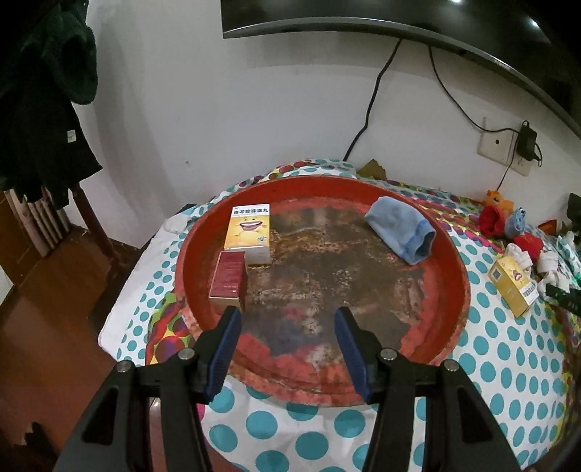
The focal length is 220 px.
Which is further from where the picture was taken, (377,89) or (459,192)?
(459,192)

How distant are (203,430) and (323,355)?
0.396 ft

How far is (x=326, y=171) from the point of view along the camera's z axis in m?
0.38

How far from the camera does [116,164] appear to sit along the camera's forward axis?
67.9 centimetres

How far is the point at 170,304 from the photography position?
23.1 centimetres

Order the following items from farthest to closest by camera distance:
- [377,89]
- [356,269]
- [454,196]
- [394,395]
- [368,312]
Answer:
[454,196], [377,89], [356,269], [368,312], [394,395]

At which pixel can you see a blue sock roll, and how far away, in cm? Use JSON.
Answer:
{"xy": [403, 232], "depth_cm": 25.1}

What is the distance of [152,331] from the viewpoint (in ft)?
0.67

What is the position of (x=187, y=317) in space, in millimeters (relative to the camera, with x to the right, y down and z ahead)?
(-80, 54, 161)

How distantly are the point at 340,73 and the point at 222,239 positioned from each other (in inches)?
14.79

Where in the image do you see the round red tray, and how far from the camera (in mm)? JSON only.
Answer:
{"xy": [453, 290], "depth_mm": 189}

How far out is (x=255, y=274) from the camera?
0.25m

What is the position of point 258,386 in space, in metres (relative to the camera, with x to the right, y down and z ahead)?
(-0.018, 0.087, 0.123)

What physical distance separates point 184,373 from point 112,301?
50.0 centimetres

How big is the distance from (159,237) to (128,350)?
1.081 ft

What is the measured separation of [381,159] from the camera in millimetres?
411

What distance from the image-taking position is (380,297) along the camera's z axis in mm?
215

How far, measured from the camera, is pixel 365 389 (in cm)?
6.5

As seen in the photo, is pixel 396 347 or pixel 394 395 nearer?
pixel 394 395
